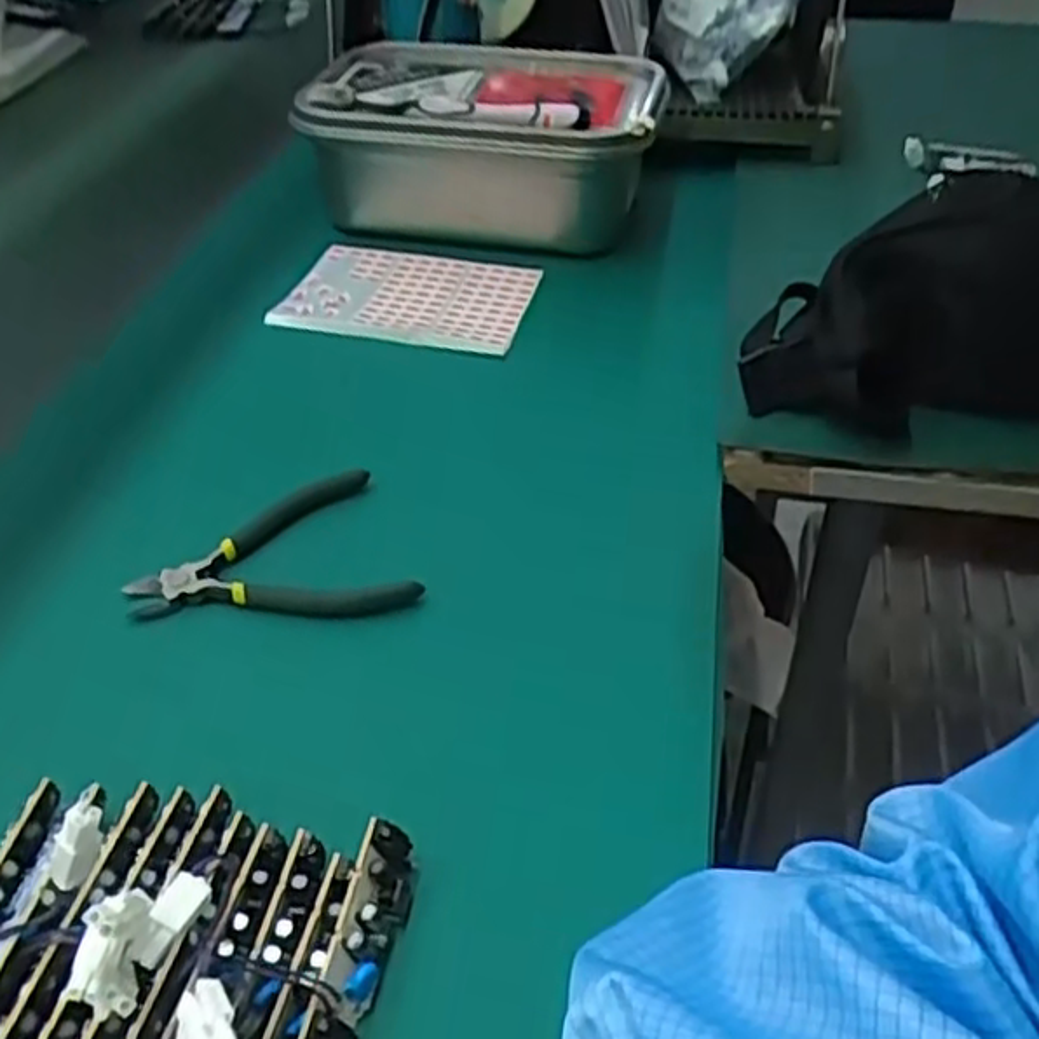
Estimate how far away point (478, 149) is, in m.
0.666
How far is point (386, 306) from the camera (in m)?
0.664
